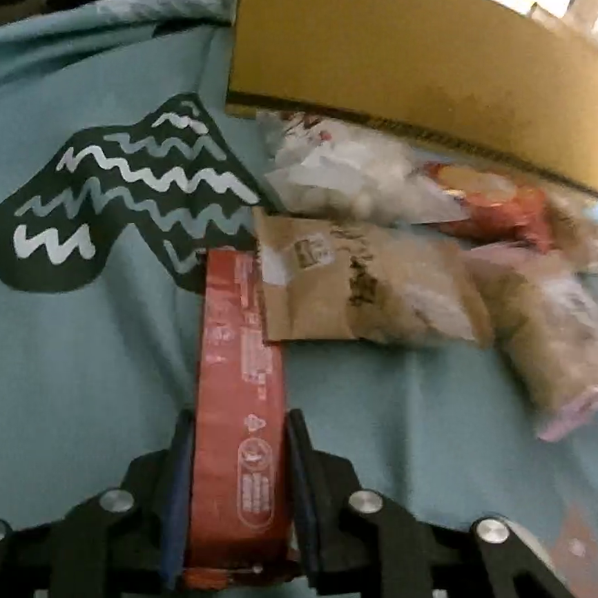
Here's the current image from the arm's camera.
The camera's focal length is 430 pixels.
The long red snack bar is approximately 2.4 centimeters in width.
